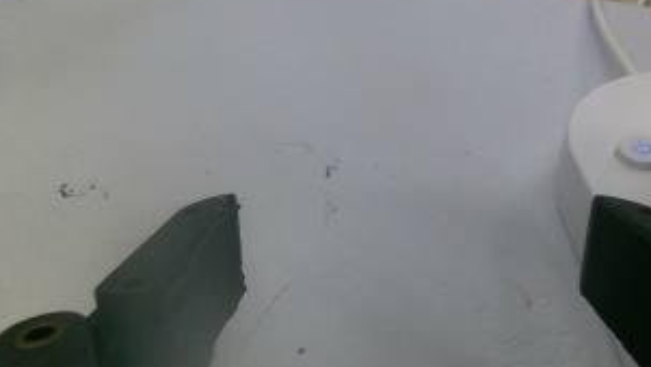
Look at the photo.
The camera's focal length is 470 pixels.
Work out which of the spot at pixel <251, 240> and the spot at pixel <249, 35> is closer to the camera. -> the spot at pixel <251, 240>
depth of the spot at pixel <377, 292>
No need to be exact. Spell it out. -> seventeen centimetres
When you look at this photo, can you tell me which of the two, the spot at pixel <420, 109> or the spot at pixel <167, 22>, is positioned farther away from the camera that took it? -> the spot at pixel <167, 22>
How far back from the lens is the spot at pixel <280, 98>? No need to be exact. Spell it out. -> twenty-seven centimetres
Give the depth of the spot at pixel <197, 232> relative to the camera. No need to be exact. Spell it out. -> eight centimetres
